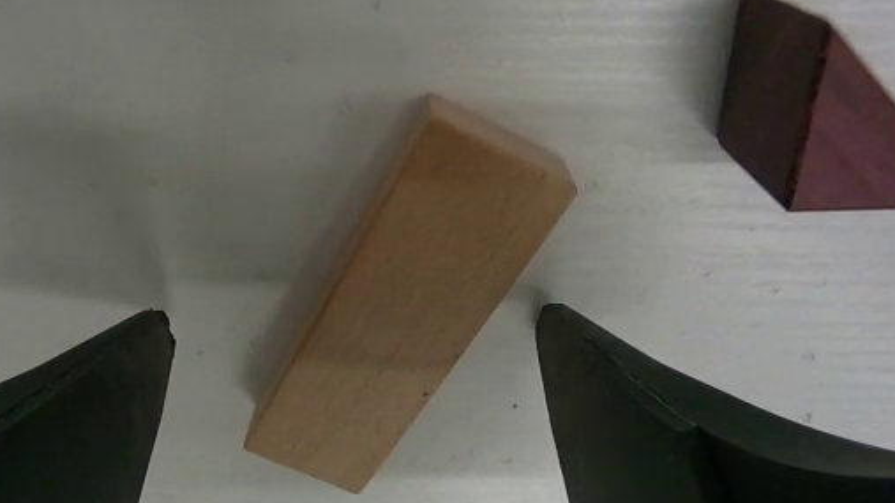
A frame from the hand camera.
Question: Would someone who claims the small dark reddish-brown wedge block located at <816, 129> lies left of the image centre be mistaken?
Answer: yes

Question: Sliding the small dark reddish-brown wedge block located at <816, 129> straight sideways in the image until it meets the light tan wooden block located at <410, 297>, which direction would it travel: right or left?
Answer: left

